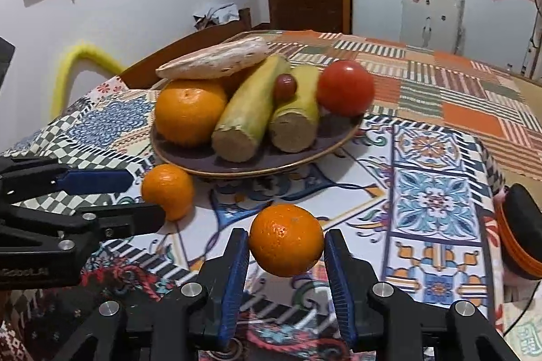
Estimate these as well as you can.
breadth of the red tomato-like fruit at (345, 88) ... 1.8 inches
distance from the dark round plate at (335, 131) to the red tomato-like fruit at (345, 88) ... 1.3 inches
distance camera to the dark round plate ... 8.3 inches
